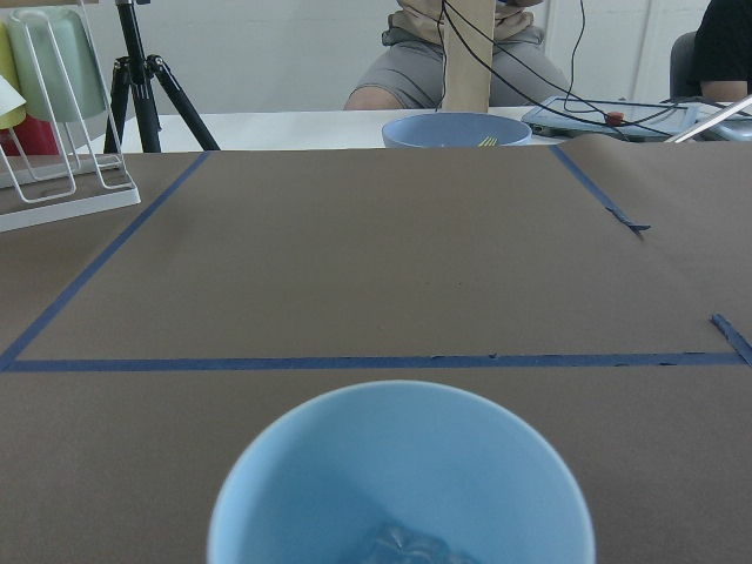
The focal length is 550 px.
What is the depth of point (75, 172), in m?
0.558
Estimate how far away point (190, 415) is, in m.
0.262
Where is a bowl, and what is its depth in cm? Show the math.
Location: (437, 128)
Edges: (382, 131), (529, 127)
Size in the image = √((529 − 382)² + (131 − 127)²) = 147 px
Actual size ≈ 19.7 cm
Depth = focal length × actual size / size in the image = 550 × 19.7 / 147 = 73.7 cm
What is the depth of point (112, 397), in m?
0.274
